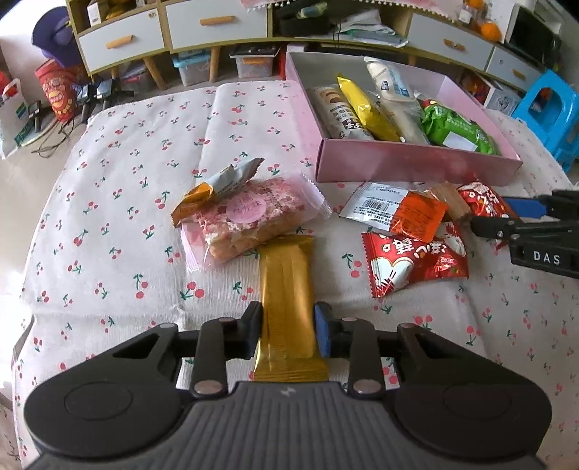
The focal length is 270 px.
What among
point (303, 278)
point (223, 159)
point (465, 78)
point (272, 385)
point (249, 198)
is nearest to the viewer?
point (272, 385)

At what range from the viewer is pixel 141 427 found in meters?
0.041

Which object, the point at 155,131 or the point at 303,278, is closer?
the point at 303,278

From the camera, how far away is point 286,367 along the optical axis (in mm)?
130

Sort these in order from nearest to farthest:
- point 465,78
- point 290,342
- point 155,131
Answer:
1. point 290,342
2. point 155,131
3. point 465,78

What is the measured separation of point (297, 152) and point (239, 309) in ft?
0.490

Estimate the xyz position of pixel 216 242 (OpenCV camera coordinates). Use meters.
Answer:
(-0.044, -0.002, 0.165)

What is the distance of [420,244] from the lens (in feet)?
0.535

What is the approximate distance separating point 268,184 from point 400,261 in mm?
104

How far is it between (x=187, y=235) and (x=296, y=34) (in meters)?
0.958

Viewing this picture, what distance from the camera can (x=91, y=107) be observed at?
0.803m

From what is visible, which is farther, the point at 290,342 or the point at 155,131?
the point at 155,131

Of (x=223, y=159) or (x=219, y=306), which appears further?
(x=223, y=159)

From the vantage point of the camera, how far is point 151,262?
7.07 inches

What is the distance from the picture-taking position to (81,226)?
0.193 metres

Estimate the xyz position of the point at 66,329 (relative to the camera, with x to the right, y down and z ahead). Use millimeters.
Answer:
(-169, 64, 148)

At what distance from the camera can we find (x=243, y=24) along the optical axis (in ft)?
2.300

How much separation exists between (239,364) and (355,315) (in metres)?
0.077

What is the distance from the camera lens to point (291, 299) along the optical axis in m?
0.150

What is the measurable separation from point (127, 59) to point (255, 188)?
3.455ft

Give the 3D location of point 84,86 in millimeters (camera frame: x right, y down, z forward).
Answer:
(-864, -681, 748)

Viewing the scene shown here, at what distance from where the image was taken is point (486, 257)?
0.191m

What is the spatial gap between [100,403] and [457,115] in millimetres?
343
